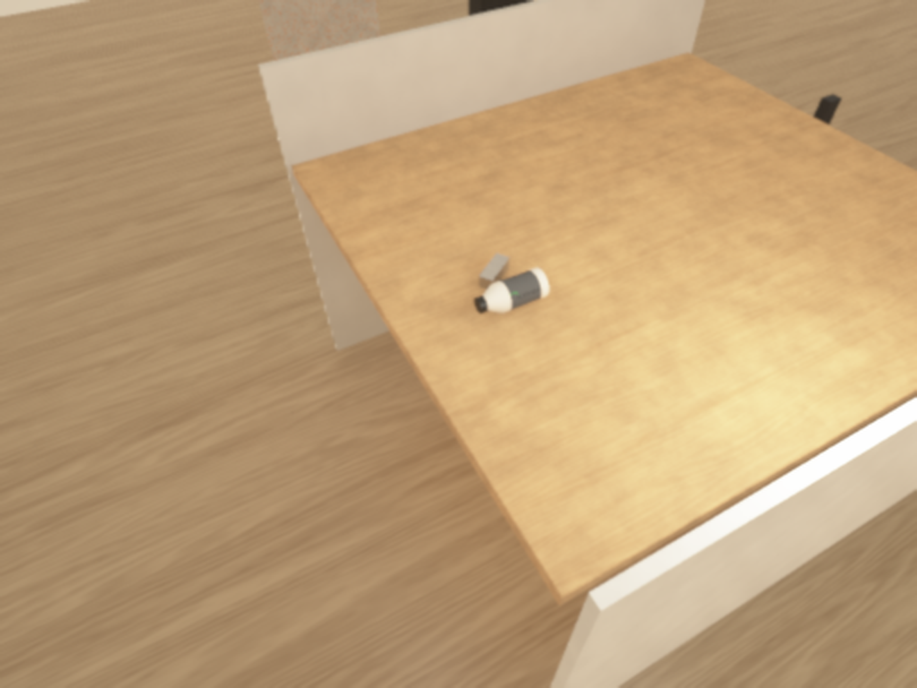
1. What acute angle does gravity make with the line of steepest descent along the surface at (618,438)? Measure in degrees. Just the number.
90
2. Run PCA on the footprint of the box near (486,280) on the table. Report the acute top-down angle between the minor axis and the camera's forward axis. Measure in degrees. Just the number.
61
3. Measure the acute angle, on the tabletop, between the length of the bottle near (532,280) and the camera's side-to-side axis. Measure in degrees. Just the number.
27
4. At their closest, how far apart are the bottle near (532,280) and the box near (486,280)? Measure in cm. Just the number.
1.7
